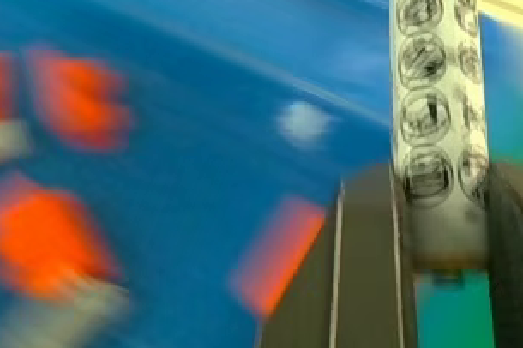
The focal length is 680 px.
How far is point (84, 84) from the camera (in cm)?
23.5
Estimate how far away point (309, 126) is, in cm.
22.2
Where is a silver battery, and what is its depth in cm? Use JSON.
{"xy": [441, 136], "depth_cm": 9.4}
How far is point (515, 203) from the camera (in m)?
0.08
